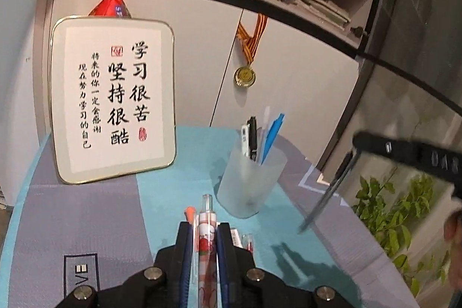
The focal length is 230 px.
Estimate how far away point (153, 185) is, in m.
0.33
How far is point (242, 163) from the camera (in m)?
0.28
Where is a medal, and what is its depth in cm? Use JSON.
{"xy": [244, 75], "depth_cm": 62.6}
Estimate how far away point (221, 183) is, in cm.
33.4
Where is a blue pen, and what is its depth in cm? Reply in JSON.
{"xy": [277, 122], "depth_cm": 30.7}
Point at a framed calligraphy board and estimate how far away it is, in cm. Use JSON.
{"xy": [111, 80], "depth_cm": 28.7}
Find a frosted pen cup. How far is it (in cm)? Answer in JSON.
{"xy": [246, 185], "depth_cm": 29.1}
